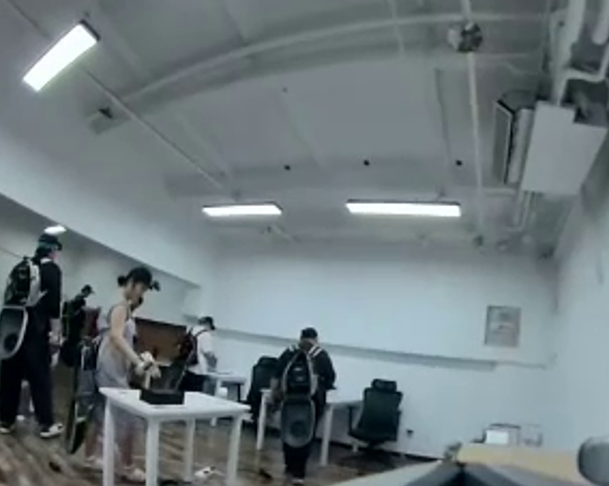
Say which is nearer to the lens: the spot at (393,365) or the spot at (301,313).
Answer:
Should be the spot at (393,365).
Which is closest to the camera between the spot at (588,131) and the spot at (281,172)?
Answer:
The spot at (588,131), it seems.
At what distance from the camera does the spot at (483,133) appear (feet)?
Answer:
The depth is 7.9 feet.
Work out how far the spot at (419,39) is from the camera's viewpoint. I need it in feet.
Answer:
About 6.8 feet from the camera.
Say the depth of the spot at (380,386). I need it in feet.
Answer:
The camera is 11.2 feet from the spot at (380,386).
